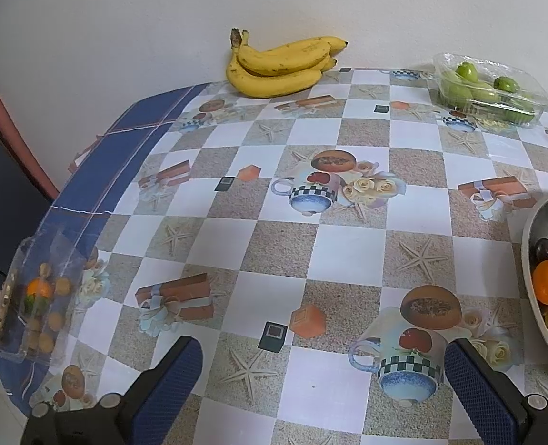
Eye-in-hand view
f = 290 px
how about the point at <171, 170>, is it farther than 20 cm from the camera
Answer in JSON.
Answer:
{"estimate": true}
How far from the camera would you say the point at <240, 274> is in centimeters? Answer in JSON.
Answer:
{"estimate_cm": 27.8}
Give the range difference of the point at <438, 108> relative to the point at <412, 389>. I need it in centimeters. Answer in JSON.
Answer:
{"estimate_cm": 19.3}
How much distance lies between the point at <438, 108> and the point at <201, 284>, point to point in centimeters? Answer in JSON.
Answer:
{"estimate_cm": 40.3}
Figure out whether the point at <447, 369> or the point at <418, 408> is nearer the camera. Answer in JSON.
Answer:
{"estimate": "point at <447, 369>"}
